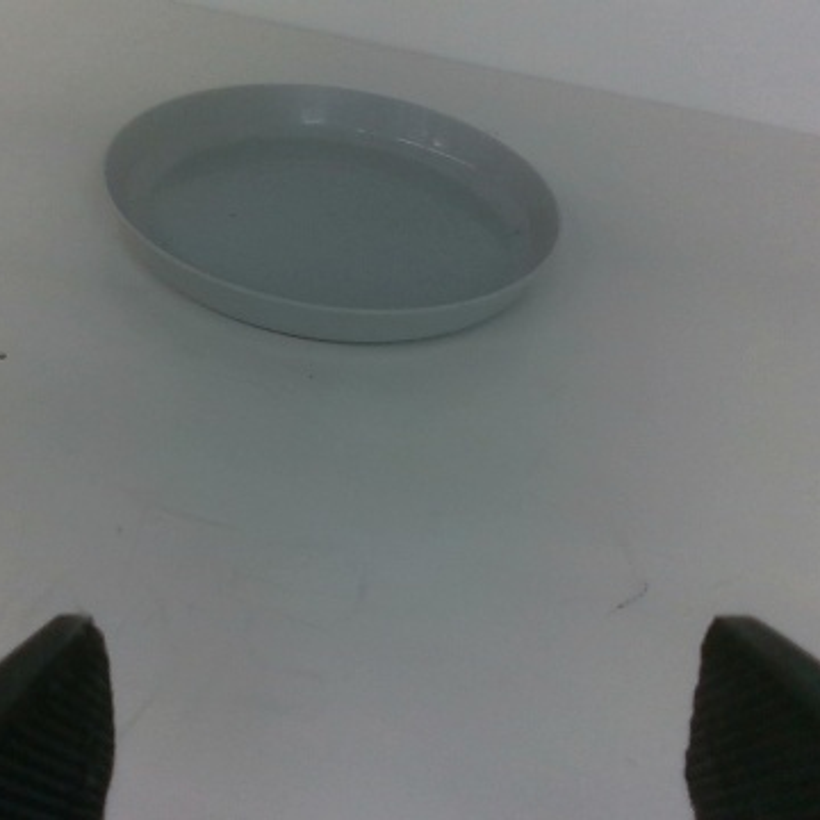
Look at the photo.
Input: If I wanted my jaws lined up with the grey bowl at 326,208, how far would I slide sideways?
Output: 1.9 centimetres left.
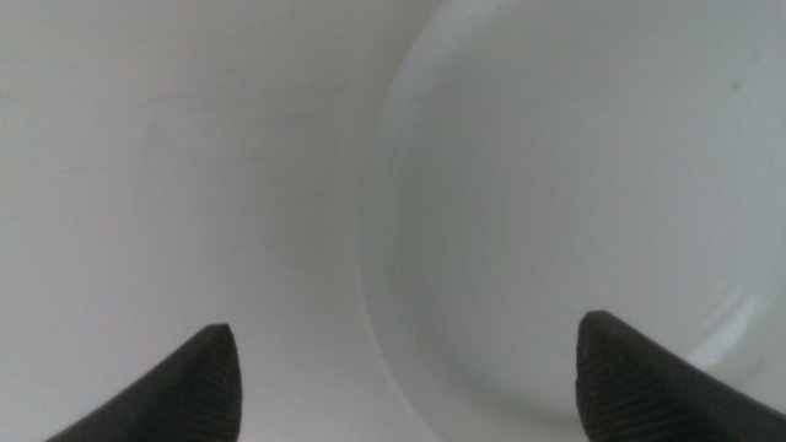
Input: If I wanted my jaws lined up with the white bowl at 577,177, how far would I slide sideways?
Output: 5.4 centimetres right.
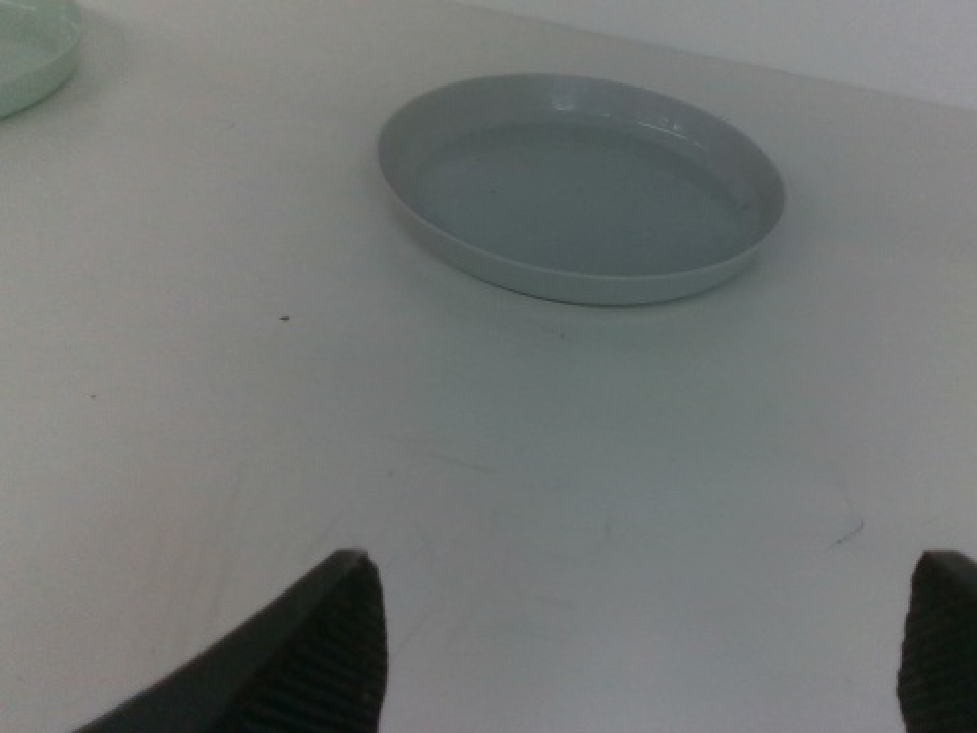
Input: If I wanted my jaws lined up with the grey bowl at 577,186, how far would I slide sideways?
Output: 1.9 centimetres left.
